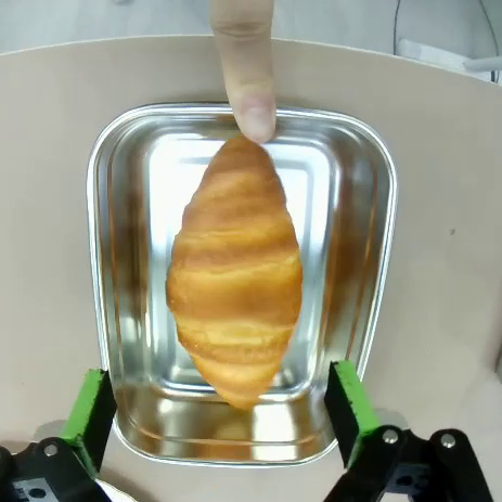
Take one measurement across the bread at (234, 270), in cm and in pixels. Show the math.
Real span ≈ 6.4 cm
Endpoints: (171, 258), (302, 284)
Span in the image = √((302 - 171)² + (284 - 258)²) = 134 px
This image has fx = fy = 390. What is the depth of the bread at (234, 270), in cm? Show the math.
Depth = focal length · real span / span in the image = 390 · 6.4 / 134 = 18.6 cm
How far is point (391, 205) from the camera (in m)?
0.148
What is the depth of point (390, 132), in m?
0.187
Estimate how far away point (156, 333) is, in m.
0.238
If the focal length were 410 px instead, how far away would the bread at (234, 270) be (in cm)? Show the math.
Depth = focal length · real span / span in the image = 410 · 6.4 / 134 = 19.6 cm
